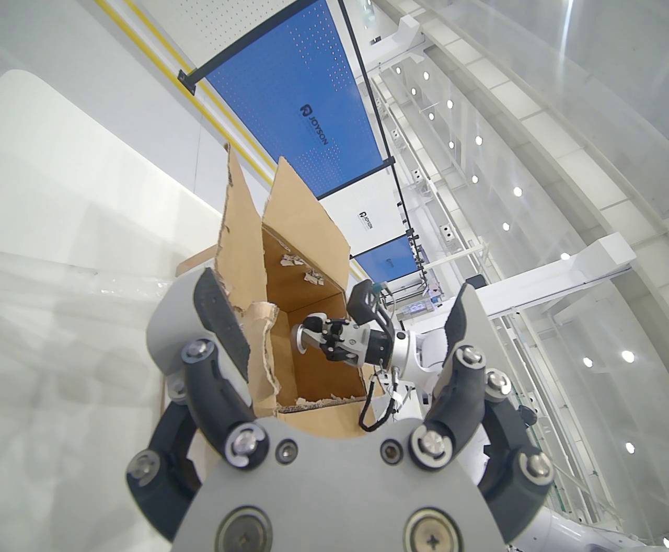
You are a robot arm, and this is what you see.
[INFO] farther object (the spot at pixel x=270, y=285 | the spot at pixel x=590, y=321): spot at pixel x=590, y=321
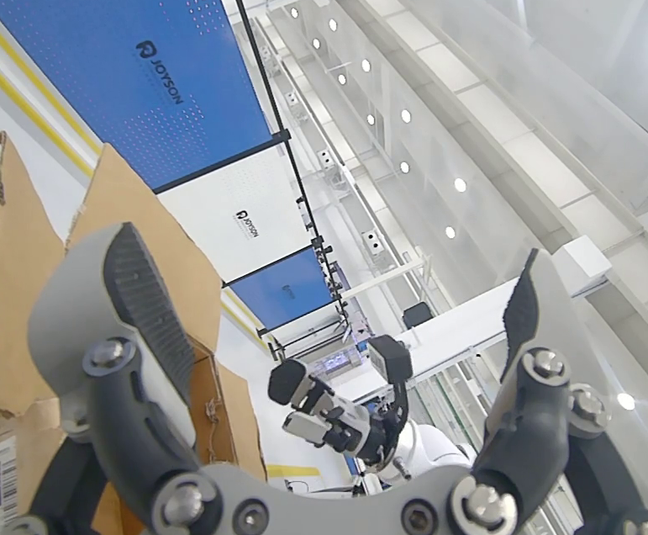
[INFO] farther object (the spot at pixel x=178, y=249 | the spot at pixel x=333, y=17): spot at pixel x=333, y=17
